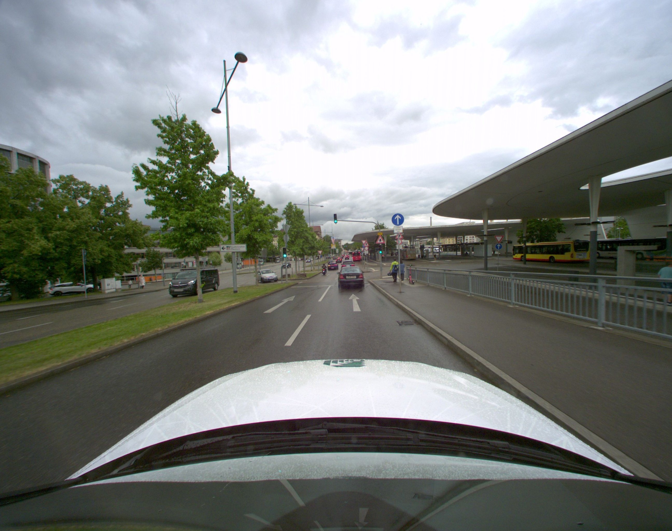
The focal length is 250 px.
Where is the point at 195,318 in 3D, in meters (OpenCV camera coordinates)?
(-4.14, 1.54, 7.16)

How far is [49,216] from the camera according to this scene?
20290mm

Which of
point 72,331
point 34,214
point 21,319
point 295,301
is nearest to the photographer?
point 72,331

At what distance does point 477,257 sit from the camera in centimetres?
5956

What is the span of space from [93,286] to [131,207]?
30.9 feet

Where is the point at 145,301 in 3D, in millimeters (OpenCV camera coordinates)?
(-13303, 2516, 17127)

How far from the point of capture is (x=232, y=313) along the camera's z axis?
8461 millimetres

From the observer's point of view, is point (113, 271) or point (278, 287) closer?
point (278, 287)

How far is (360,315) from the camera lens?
7411 millimetres

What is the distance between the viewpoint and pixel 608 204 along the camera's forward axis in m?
27.0

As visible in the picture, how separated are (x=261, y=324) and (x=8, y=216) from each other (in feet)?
83.8

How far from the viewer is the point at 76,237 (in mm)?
20353

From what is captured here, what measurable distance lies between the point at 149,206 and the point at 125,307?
7822 millimetres

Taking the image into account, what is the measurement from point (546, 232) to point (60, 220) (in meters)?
65.2

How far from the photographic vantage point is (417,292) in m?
11.2

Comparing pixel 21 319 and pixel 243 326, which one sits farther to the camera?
pixel 21 319

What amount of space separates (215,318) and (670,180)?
30603mm

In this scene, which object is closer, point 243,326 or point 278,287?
point 243,326

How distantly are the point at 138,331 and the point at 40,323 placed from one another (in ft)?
29.7

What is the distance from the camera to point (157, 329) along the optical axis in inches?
234

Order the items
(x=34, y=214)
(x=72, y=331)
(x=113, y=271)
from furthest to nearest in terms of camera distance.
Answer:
(x=113, y=271)
(x=34, y=214)
(x=72, y=331)

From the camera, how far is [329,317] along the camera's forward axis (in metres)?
7.39

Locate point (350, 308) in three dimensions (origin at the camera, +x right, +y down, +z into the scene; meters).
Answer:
(0.35, 1.54, 8.82)
